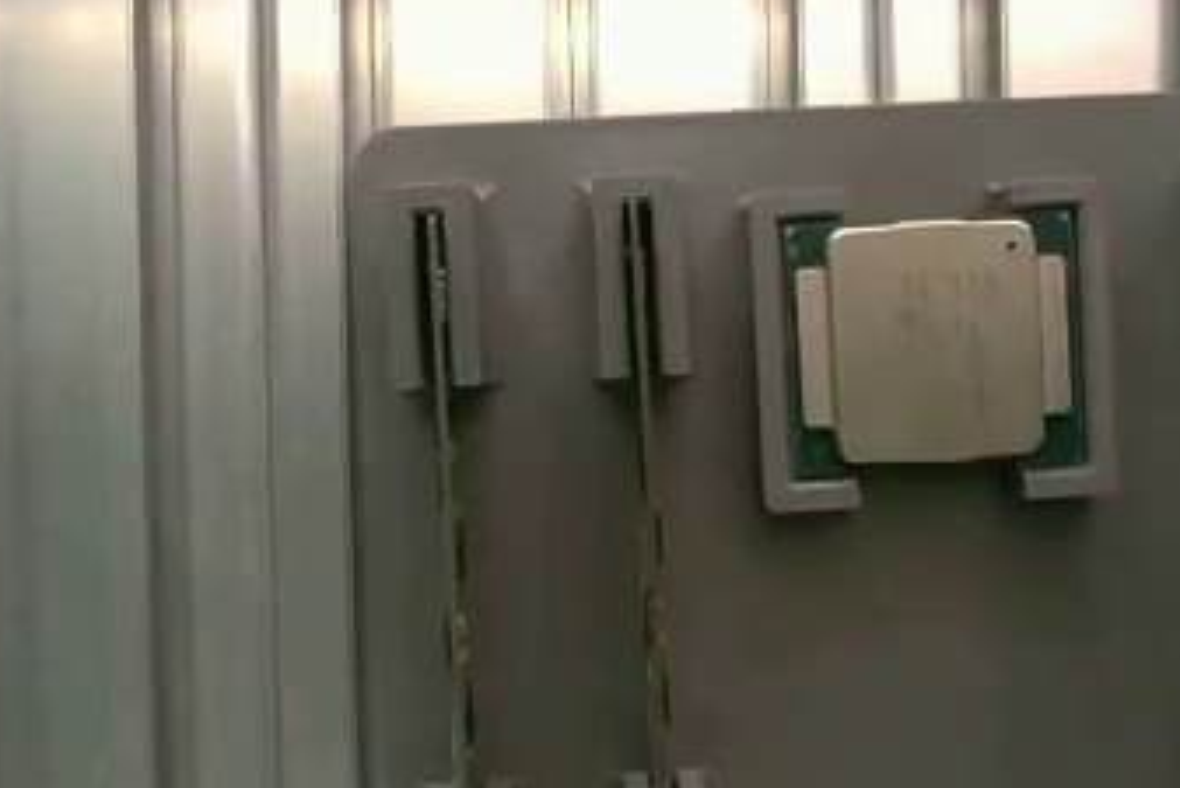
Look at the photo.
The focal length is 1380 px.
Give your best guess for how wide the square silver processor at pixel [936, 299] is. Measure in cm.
3.8
